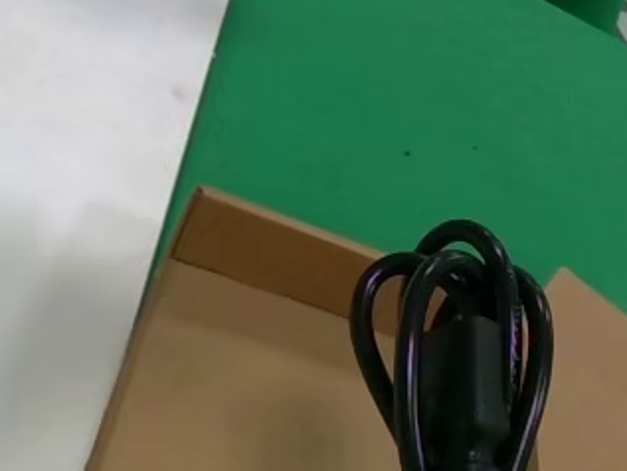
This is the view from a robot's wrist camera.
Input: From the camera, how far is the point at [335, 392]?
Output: Its depth is about 0.389 meters.
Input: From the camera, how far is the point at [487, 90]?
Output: Its depth is about 0.621 meters.
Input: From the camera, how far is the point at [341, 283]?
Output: Its depth is about 0.401 meters.
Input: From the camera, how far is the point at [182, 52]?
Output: Its depth is about 0.498 meters.
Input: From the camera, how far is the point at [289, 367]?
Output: Its depth is about 0.388 meters.
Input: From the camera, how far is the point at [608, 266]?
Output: Its depth is about 0.551 meters.
